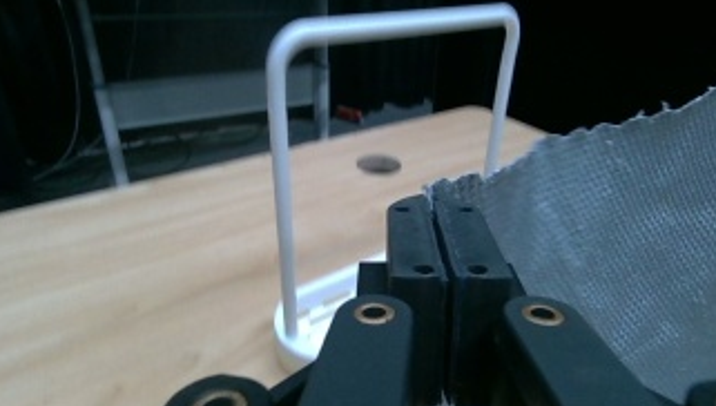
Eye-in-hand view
- cloth (x, y): x=645, y=253
- farther of the point at x=199, y=97 and the rack @ x=389, y=143: point at x=199, y=97
- deeper object, the point at x=447, y=246 vs the point at x=150, y=248: point at x=150, y=248
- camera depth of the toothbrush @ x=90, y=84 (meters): Not visible.
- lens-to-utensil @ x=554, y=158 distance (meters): No utensil in this image.
